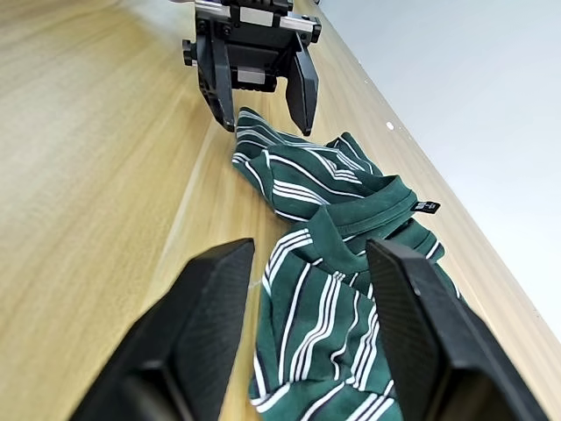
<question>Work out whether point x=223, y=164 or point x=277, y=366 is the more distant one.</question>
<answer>Point x=223, y=164</answer>
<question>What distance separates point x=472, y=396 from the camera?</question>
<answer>5.1 centimetres</answer>
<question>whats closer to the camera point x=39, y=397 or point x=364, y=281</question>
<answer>Point x=39, y=397</answer>
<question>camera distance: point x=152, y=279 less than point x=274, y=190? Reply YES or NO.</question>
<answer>YES</answer>
